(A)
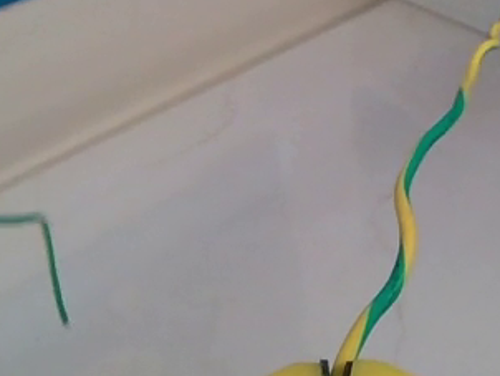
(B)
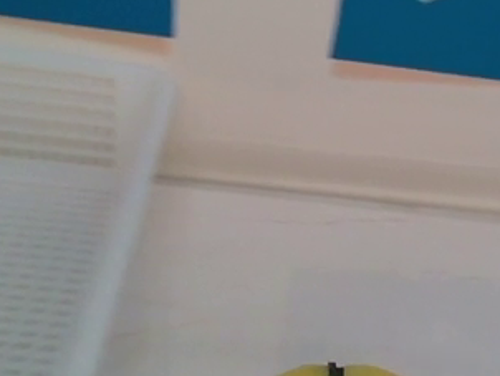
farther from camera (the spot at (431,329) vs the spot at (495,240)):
The spot at (495,240).
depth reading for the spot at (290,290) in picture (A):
421 mm.
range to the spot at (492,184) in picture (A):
462 mm.
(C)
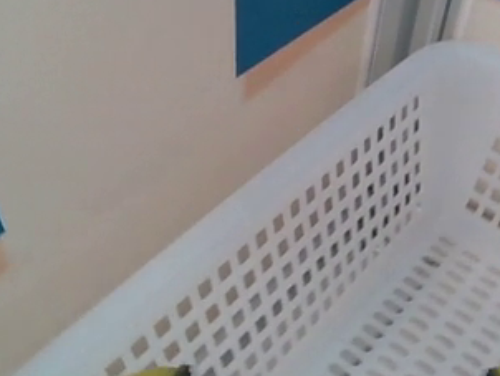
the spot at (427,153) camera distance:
344 mm.
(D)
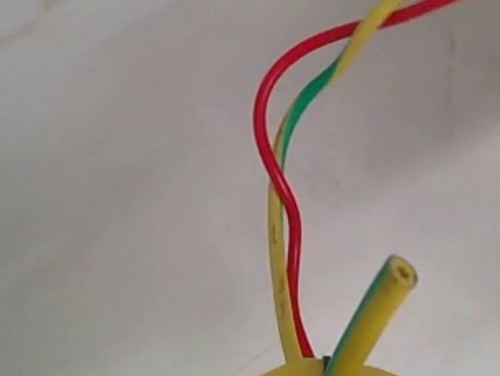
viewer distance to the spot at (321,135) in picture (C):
281 mm.
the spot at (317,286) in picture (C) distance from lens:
305 mm.
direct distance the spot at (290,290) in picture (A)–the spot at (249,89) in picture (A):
248 mm.
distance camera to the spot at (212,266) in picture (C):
239 mm.
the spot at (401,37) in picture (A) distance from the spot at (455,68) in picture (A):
83 mm.
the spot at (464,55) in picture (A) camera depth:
598 mm.
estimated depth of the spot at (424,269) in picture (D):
183 mm.
